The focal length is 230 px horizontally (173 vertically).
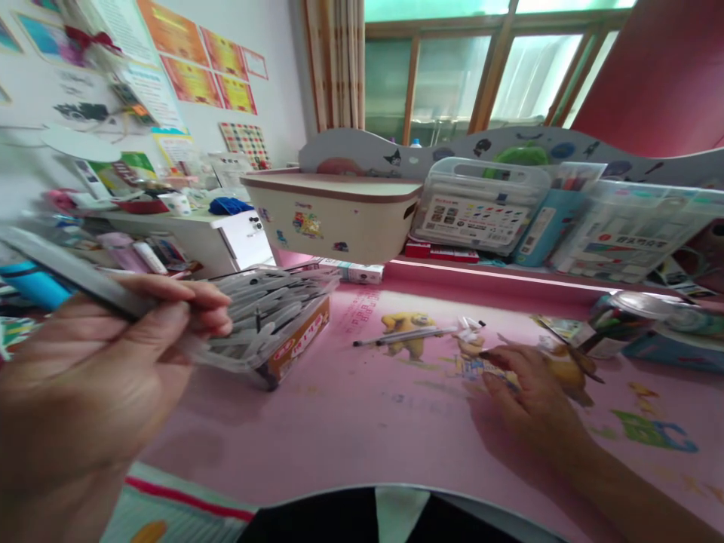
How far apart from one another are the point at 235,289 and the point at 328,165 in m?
0.335

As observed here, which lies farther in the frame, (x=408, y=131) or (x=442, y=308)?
(x=408, y=131)

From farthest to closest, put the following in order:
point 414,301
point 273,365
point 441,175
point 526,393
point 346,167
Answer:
point 414,301
point 346,167
point 441,175
point 273,365
point 526,393

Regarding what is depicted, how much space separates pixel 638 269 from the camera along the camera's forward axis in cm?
27.4

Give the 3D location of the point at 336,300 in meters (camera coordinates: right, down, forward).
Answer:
(-0.050, 0.079, 0.488)

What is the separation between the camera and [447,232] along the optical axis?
0.355 meters

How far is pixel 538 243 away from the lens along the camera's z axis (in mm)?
321

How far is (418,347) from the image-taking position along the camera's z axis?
37.1 cm

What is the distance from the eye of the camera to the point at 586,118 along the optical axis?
1.465m

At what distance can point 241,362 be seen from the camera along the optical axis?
23.3 cm

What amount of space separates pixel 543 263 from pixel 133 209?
1.186 meters

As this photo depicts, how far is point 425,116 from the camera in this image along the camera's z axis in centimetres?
196.0

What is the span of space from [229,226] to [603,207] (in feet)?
3.285

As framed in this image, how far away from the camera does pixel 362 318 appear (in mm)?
438

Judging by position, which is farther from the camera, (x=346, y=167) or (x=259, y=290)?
(x=346, y=167)

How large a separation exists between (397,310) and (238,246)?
76.1 cm

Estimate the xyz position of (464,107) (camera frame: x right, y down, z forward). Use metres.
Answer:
(0.886, -1.871, 1.893)

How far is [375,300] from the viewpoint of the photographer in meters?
0.487

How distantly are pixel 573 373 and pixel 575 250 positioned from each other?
0.238 m

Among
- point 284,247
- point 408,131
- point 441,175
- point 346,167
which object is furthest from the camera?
point 408,131

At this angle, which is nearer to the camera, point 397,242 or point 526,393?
point 526,393

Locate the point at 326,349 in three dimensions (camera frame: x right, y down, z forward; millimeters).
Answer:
(-52, 160, 371)

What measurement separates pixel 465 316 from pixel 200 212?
1.012 meters
